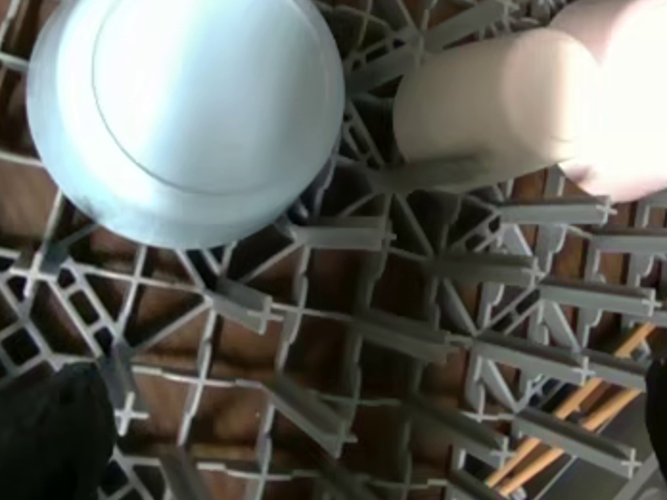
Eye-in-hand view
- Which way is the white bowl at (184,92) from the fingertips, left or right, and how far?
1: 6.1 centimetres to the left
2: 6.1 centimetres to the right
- 1
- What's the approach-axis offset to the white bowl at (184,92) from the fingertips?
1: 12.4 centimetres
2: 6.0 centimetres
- 1
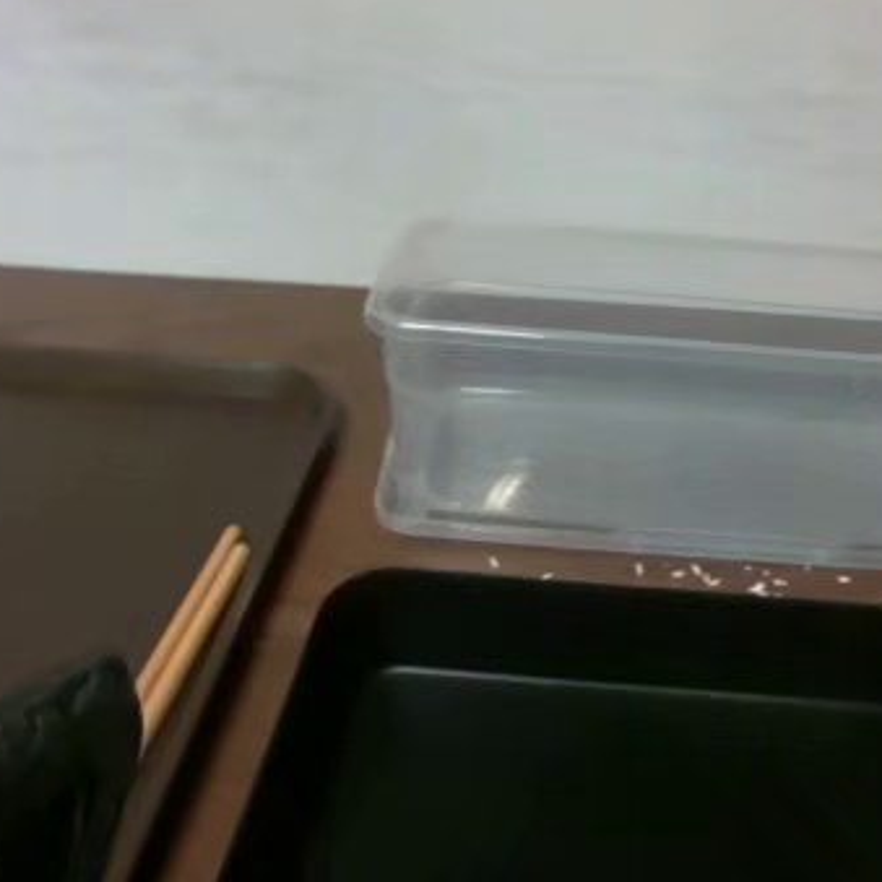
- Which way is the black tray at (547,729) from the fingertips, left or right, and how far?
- 0.3 centimetres to the right
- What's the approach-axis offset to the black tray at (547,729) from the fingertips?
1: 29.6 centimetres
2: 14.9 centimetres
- 2
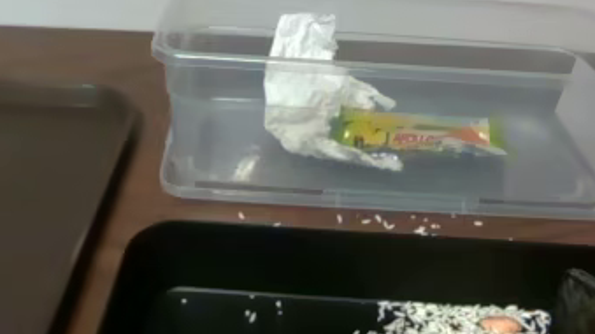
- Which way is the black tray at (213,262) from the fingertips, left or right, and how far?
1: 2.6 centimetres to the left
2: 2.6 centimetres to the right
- 1
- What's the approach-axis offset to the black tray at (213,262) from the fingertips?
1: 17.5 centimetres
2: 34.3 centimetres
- 1
